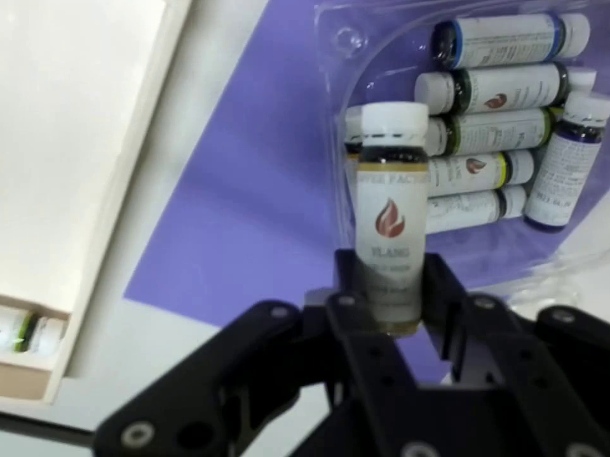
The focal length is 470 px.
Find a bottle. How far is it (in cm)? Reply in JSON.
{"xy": [573, 146], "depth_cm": 24.8}
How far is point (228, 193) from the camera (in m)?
0.272
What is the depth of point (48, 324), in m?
0.278
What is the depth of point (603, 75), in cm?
28.2
